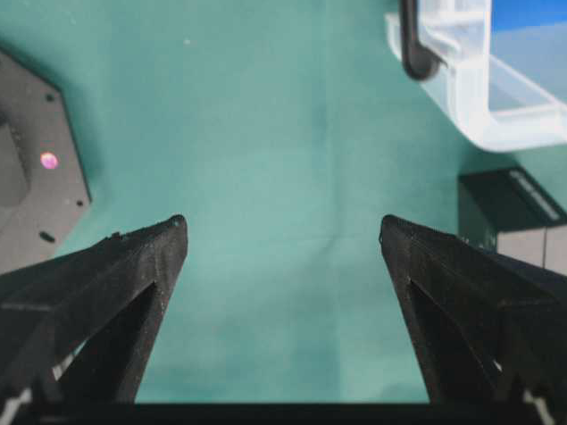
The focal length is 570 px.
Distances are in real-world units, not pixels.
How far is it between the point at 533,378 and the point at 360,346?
44.5 cm

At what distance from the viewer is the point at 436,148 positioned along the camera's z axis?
0.437 m

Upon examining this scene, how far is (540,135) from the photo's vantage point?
259 millimetres

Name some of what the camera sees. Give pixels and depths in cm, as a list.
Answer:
- black box (510, 212): 39.4 cm
- case (479, 95): 25.4 cm

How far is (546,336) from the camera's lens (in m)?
0.087

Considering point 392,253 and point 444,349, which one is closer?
point 444,349

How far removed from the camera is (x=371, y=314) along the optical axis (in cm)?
50.5

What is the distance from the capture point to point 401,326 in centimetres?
51.2

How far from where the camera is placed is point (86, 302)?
0.106m

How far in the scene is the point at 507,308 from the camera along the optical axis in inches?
3.59

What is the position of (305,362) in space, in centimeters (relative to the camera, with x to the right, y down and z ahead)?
(2.1, 13.9, 52.5)

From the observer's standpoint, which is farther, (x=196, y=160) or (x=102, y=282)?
(x=196, y=160)

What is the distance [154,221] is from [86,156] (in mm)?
73

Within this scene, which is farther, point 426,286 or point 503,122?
point 503,122

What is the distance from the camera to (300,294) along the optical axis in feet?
1.608

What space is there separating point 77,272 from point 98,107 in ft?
1.044

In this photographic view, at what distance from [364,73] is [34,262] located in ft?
0.958

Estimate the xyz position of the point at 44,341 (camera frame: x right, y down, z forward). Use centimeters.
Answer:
(-3.9, 2.1, 9.2)
